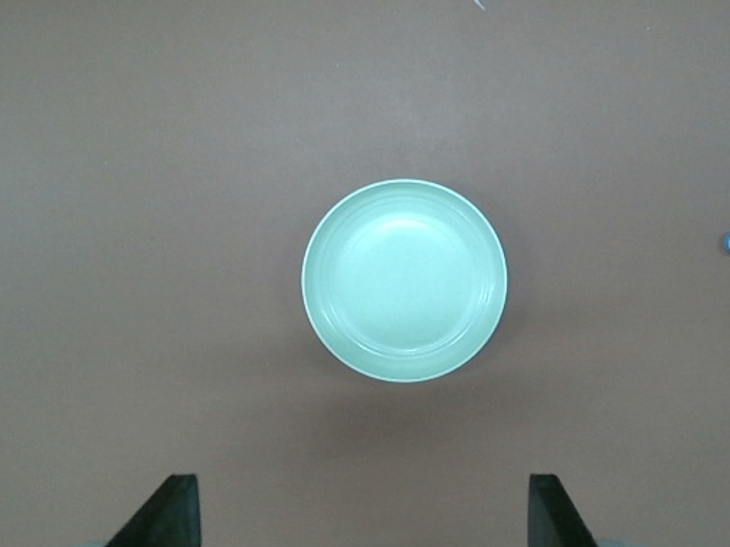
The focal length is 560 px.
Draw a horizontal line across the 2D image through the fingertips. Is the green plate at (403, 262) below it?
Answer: no
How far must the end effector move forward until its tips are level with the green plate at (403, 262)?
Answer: about 394 mm
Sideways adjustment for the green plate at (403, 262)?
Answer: right: 13 mm
